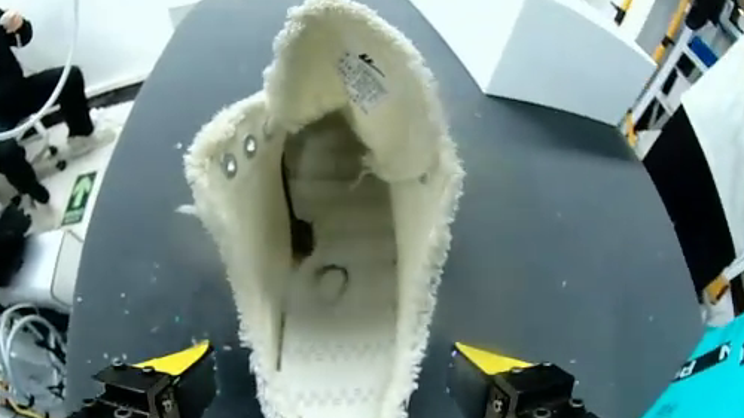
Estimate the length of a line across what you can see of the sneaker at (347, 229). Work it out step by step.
True size ≈ 9.0 cm
Edge pixels: (226, 270), (459, 192)
Size in the image = √((459 − 226)² + (270 − 192)²) = 246 px
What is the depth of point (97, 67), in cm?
119.1
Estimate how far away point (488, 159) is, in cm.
24.9
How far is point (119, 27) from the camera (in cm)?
103.5
